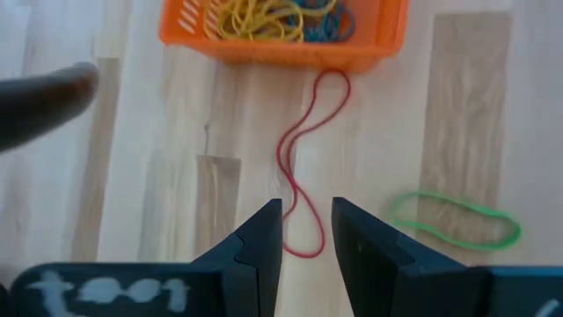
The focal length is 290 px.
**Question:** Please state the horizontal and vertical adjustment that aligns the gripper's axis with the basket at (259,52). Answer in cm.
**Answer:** It's 2.7 cm to the left and 5.9 cm up.

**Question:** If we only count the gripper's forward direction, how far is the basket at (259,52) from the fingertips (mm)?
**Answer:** Estimated 106 mm.

